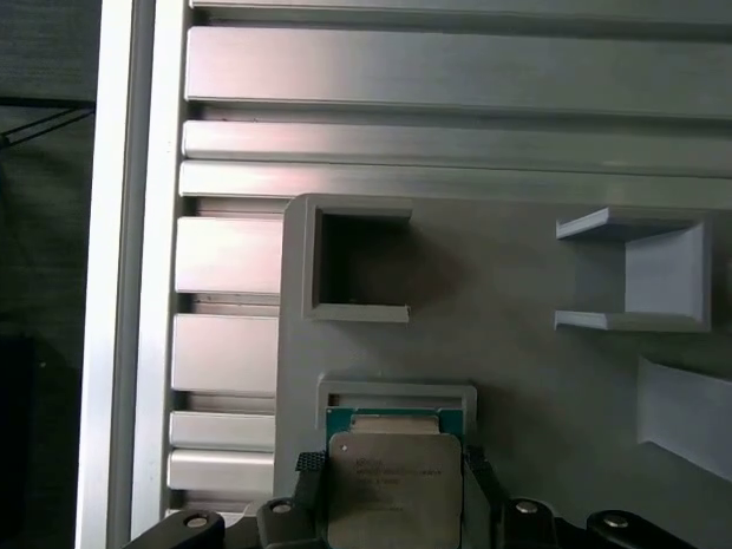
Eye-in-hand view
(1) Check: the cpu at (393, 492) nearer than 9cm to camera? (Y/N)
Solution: N.
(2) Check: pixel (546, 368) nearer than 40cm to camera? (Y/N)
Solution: Y.
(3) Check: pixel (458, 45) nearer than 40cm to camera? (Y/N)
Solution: Y.
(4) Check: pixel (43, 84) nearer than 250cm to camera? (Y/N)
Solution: Y.
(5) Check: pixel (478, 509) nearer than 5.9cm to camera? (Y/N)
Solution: N.
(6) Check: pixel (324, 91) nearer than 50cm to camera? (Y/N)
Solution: Y.
